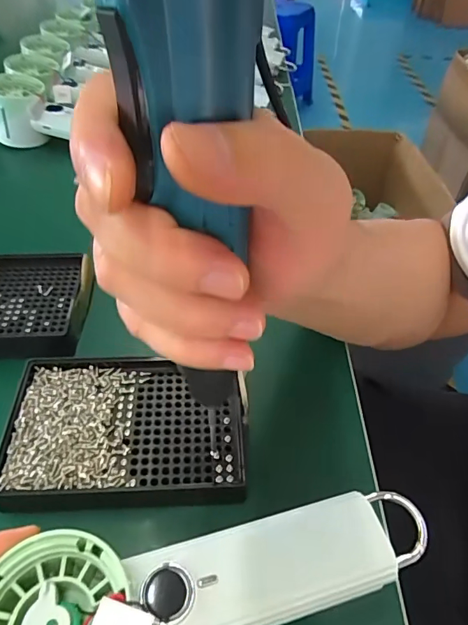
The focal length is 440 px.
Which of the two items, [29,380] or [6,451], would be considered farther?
[29,380]

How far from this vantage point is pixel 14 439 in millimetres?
248

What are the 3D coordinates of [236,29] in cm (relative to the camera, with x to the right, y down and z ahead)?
(0.1, -7.7, 12.0)

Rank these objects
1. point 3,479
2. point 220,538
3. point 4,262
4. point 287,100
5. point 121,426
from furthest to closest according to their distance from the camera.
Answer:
point 287,100 > point 4,262 > point 121,426 > point 3,479 > point 220,538

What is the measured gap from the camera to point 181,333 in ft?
0.504

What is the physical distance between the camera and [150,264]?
0.137 metres

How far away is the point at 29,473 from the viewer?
23.5 cm

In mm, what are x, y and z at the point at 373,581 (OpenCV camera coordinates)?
(61, 118, 197)

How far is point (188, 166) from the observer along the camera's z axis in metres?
0.107

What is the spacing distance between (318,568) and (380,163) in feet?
4.290

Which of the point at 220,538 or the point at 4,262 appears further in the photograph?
the point at 4,262

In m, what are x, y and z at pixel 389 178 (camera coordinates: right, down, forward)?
(0.466, -0.403, 1.339)

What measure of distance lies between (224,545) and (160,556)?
29 mm

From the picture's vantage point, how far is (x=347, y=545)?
0.205 meters

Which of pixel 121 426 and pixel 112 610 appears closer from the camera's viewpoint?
pixel 112 610

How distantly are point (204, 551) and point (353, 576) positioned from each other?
0.066 meters

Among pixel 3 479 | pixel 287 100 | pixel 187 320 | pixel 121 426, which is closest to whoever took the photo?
pixel 187 320

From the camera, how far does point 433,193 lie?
135.6 cm

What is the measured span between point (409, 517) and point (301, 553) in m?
0.057

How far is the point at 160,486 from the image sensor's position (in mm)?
241

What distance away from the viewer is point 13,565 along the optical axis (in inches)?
6.95

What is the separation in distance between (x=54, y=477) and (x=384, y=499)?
17.1 centimetres
